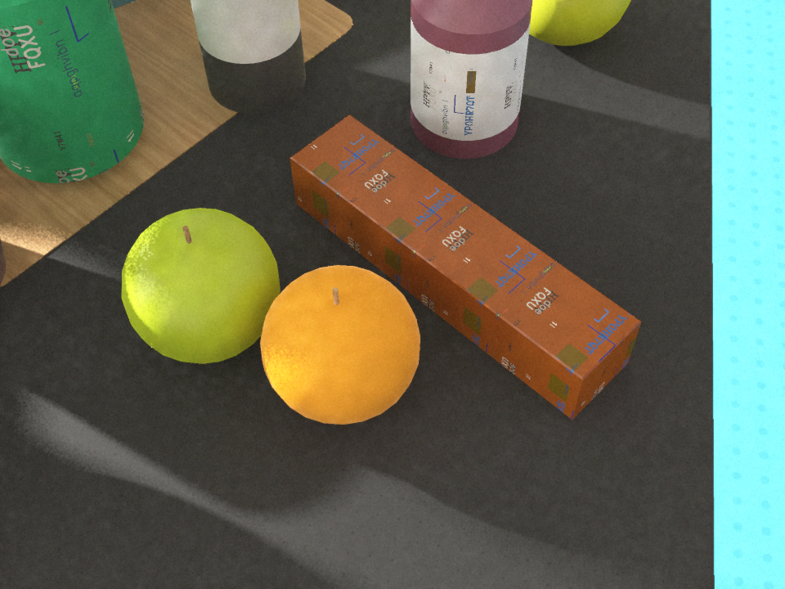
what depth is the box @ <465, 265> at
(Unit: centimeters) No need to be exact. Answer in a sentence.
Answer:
Relative to the camera, the box @ <465, 265> sits at a depth of 52 centimetres.
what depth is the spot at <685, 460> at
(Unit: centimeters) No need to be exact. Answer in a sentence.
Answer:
Relative to the camera, the spot at <685, 460> sits at a depth of 50 centimetres.
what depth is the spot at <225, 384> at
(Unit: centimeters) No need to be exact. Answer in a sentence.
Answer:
Relative to the camera, the spot at <225, 384> sits at a depth of 52 centimetres.
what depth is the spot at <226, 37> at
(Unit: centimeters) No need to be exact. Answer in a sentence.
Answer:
Relative to the camera, the spot at <226, 37> sits at a depth of 58 centimetres.
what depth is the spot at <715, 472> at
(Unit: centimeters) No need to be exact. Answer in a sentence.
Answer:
Relative to the camera, the spot at <715, 472> sits at a depth of 130 centimetres.
